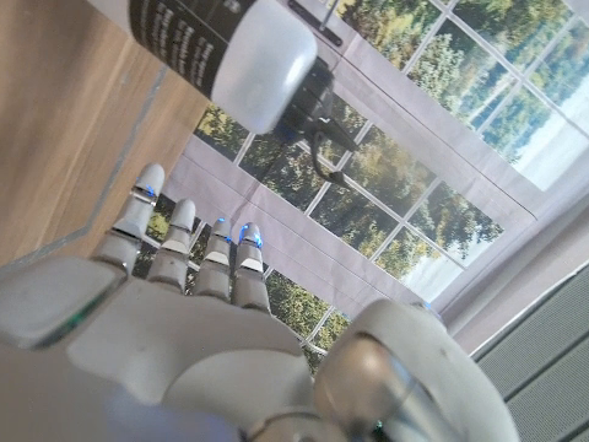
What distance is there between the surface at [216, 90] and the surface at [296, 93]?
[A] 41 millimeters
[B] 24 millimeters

[A]

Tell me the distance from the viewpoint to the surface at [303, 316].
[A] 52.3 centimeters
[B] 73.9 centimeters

[B]

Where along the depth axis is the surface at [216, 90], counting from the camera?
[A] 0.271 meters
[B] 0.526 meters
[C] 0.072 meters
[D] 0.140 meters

[D]

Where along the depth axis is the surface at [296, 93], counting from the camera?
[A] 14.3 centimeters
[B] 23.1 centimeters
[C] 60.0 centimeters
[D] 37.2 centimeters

[A]

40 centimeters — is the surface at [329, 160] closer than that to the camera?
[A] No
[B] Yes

[A]

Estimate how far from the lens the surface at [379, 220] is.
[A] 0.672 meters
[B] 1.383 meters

[A]

